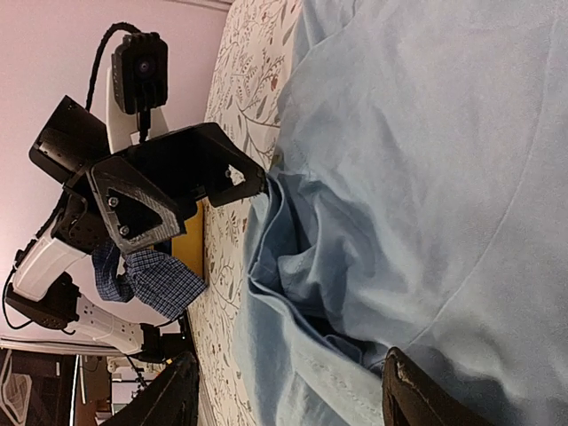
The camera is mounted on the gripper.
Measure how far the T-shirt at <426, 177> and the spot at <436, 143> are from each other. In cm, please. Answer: 1.4cm
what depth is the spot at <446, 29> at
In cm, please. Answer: 9.7cm
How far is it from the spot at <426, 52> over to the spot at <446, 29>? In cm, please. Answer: 1.4cm
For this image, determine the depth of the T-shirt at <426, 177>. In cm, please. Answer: 10.5cm
